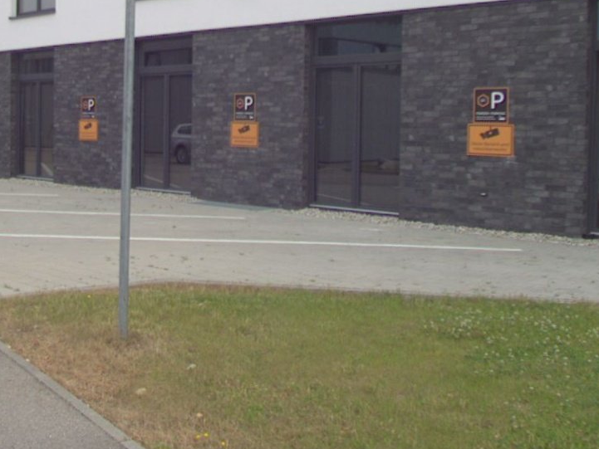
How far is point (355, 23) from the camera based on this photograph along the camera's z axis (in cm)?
1253

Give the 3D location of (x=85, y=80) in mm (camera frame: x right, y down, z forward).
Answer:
(-4290, -2802, 16140)

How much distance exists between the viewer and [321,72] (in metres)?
13.3

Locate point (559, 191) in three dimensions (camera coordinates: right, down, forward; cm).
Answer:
(308, -42, 1093)

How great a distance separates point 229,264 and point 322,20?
17.9ft

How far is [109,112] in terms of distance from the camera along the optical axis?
1578cm

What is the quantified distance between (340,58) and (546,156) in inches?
131

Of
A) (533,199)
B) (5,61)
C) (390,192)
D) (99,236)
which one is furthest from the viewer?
(5,61)

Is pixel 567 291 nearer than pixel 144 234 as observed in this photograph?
Yes

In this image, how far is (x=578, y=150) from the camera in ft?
35.1

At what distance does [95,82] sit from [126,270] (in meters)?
8.82

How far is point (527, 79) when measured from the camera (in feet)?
36.0

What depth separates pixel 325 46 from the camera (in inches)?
509

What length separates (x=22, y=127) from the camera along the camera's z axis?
18165mm

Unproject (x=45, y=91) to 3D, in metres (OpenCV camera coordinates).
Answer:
(-5.62, -2.84, 17.65)

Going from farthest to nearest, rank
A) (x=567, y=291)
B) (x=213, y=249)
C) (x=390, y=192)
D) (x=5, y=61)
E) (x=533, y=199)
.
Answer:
(x=5, y=61), (x=390, y=192), (x=533, y=199), (x=213, y=249), (x=567, y=291)

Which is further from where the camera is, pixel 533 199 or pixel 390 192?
pixel 390 192

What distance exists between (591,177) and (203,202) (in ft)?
20.5

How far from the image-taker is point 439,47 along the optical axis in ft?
38.1

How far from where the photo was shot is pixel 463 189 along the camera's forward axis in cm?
1164

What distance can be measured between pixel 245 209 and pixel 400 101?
2.97 meters

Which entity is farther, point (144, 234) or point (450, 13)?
point (450, 13)

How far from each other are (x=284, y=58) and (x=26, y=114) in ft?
25.5
